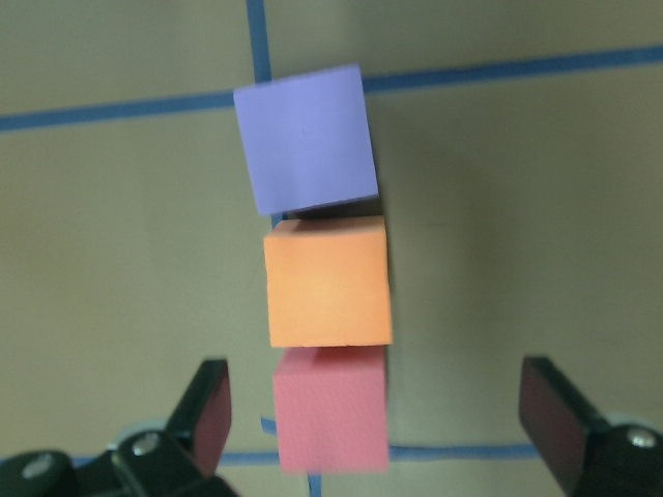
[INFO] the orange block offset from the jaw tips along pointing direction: 8.1cm.
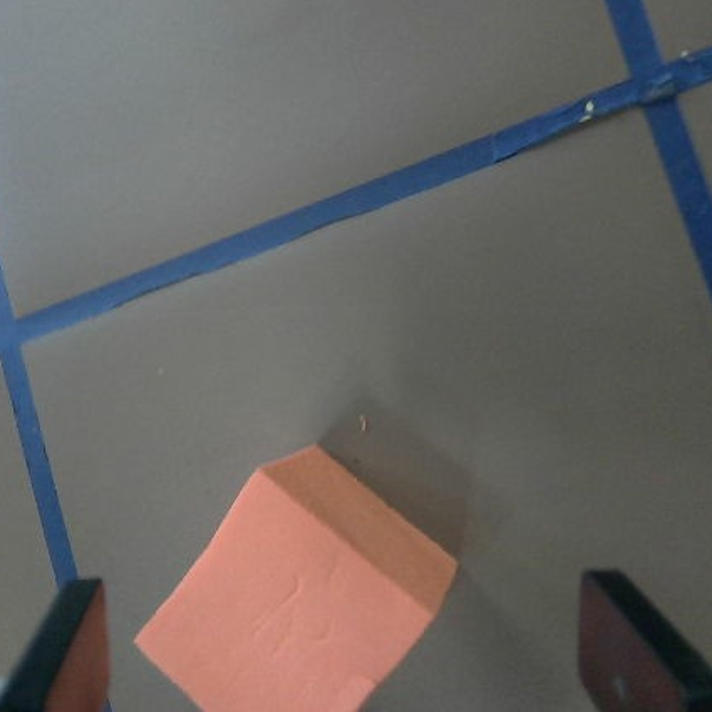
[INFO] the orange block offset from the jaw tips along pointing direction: 3.9cm.
